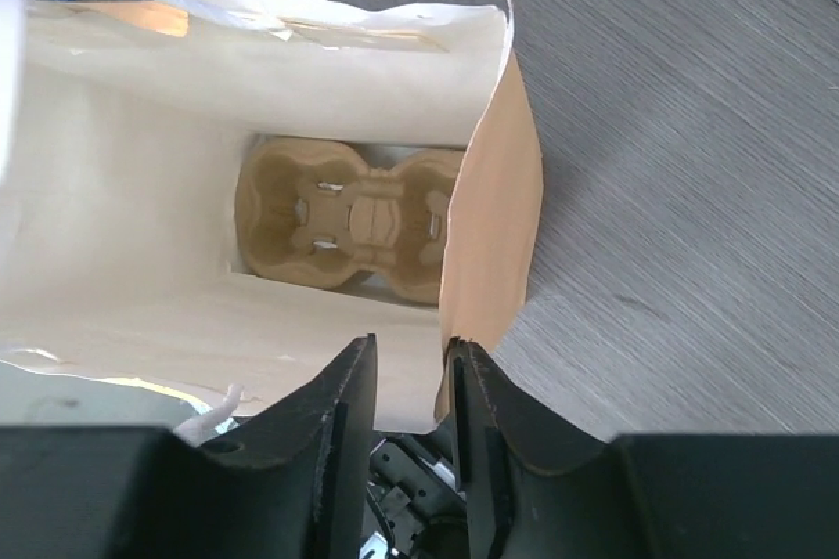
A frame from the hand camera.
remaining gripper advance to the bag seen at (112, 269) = 11 cm
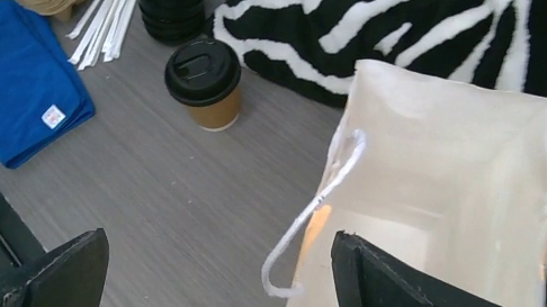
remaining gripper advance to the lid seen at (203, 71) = 33 cm
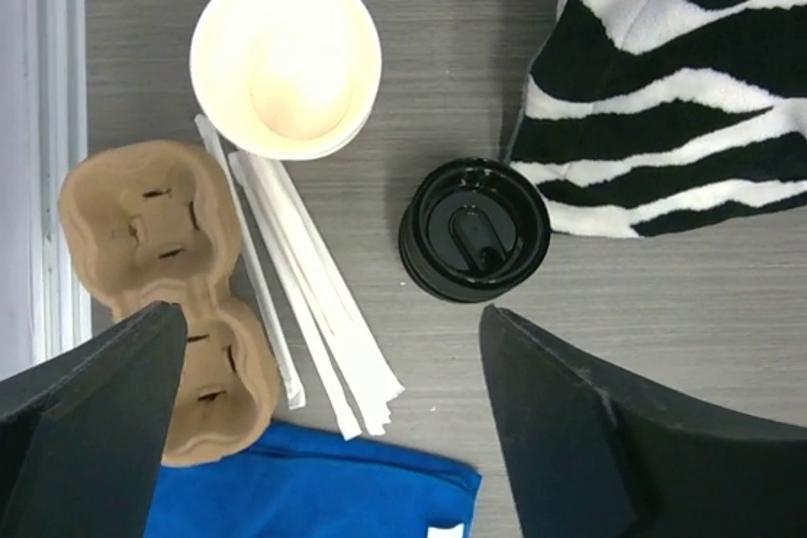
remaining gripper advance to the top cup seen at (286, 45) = 17 cm
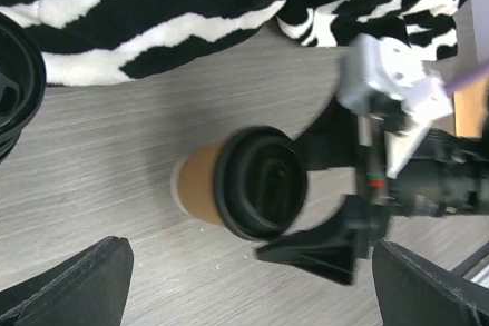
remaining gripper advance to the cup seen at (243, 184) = 12 cm
